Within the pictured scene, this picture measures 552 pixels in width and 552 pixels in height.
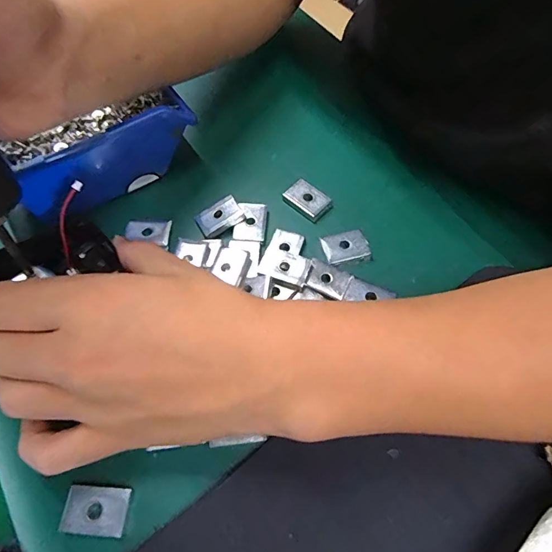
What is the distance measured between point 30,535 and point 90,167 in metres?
0.187

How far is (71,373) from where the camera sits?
15.7cm

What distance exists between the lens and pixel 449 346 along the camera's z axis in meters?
0.159

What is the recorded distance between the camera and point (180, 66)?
240 mm

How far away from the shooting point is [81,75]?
0.180 metres

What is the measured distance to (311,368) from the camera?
0.158 metres

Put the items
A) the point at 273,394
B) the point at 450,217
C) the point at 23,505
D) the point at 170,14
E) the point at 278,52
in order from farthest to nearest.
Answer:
the point at 278,52
the point at 450,217
the point at 170,14
the point at 23,505
the point at 273,394

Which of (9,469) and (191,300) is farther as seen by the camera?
(9,469)

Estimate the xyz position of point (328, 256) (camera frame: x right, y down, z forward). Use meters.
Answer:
(0.032, -0.012, 0.252)

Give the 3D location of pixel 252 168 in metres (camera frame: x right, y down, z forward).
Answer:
(-0.016, -0.074, 0.287)

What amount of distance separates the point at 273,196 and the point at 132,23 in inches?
4.78

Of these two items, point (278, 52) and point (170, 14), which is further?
point (278, 52)

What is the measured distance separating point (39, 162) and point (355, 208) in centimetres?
18.4

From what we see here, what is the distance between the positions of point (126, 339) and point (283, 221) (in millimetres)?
138

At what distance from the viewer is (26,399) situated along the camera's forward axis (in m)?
0.174

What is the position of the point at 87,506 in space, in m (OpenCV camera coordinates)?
(-0.084, 0.103, 0.185)

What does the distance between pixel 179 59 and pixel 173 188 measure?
0.267 feet

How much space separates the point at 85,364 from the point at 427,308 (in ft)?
0.450

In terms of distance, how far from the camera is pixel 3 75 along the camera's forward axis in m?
0.152

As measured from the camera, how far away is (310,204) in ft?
0.891

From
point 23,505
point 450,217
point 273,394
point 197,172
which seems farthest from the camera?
point 197,172

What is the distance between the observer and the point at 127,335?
158mm
